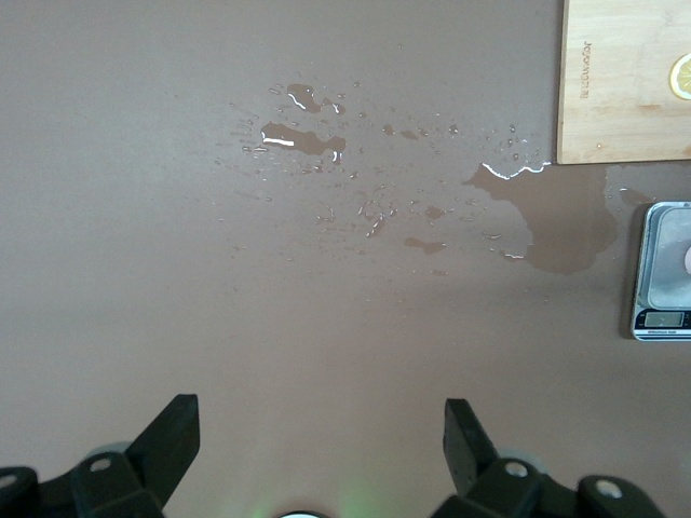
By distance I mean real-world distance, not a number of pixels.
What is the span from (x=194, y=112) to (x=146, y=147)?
0.09 m

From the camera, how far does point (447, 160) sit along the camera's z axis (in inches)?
22.87

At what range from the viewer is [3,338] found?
638 mm

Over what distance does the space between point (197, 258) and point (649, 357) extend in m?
0.70

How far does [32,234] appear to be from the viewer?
23.85 inches

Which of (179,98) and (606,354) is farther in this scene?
(606,354)

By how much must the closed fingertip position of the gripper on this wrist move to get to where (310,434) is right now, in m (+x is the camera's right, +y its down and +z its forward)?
(-0.051, 0.211, 0.502)

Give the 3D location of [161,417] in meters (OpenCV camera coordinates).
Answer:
(-0.059, 0.049, 0.131)

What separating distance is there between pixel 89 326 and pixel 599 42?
2.697 feet

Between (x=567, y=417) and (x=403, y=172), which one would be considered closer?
(x=403, y=172)

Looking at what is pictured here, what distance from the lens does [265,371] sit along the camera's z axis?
2.119ft

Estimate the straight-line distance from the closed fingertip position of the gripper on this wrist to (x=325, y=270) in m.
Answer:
0.45

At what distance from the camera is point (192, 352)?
641mm

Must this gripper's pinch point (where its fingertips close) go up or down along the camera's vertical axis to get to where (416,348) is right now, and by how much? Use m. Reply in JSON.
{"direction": "down", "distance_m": 0.066}

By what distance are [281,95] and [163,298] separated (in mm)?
341

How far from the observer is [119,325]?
0.63 m

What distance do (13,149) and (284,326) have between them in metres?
0.46

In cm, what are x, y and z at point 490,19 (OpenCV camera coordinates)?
(18.6, -32.0, 54.5)

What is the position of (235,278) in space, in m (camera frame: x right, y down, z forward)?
(-0.167, 0.023, 0.618)

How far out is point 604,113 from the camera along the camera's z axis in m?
0.55

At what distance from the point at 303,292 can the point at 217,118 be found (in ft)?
0.90

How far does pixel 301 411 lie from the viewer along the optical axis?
65.9 centimetres

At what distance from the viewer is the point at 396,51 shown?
1.817ft

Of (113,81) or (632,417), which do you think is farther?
(632,417)

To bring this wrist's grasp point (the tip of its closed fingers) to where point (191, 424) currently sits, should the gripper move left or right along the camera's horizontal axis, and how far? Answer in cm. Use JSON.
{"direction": "left", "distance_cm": 4.4}
